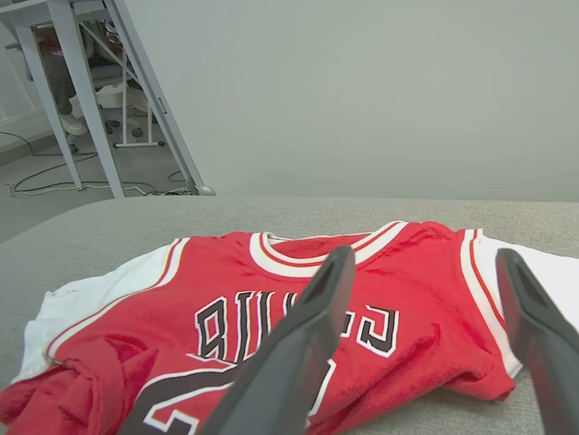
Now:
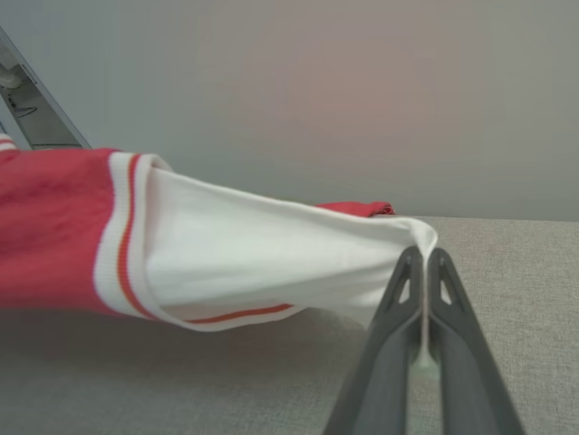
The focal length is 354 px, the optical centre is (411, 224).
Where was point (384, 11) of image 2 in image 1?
[475, 62]
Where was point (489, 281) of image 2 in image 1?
[574, 222]
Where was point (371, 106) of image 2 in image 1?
[456, 130]
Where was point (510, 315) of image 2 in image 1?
out of view
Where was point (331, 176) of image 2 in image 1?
[415, 188]
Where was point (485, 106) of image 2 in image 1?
[545, 128]
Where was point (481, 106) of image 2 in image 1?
[542, 129]
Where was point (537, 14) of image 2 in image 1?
out of view
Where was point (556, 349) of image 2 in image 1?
out of view
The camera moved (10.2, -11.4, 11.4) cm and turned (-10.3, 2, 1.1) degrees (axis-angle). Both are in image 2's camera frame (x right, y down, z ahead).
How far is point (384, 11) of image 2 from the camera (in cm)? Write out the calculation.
In image 1: (475, 62)
Lens distortion: small
Without the rotation = (475, 62) rotated by (10.3, -2, -1.1) degrees = (464, -23)
Parallax in x = 464 - 384 = 80 px
Pixels from centre = 464 - 411 = 53 px
Depth = (focal length × move right - pixels from centre × move ahead) / parallax = (354 × 10.2 - 53 × 11.4) / 80 = (3610.8 - 604.2) / 80 = 3006.6 / 80 = 37.6 cm
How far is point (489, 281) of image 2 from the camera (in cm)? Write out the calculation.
In image 1: (574, 222)
Lens distortion: small
Without the rotation = (574, 222) rotated by (10.3, -2, -1.1) degrees = (561, 155)
Parallax in y = 155 - 281 = -126 px
Pixels from centre = 155 - 224 = -69 px
Depth = (focal length × move down - pixels from centre × move ahead) / parallax = (354 × (-11.4) - (-69) × 11.4) / (-126) = (-4035.6 - (-786.6)) / (-126) = -3249 / (-126) = 25.8 cm
